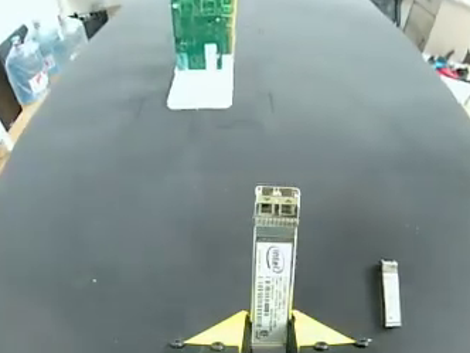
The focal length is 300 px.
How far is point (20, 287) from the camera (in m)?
0.19
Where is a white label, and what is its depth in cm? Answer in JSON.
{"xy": [272, 255], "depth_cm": 9.9}
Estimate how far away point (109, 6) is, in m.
2.56
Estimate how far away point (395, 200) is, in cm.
28.5
